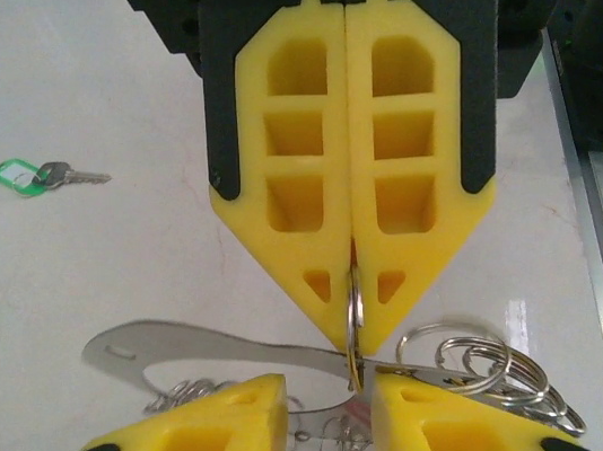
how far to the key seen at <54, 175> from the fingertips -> 11.9 in
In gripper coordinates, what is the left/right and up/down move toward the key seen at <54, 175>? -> left: 7.7 in, down: 1.1 in
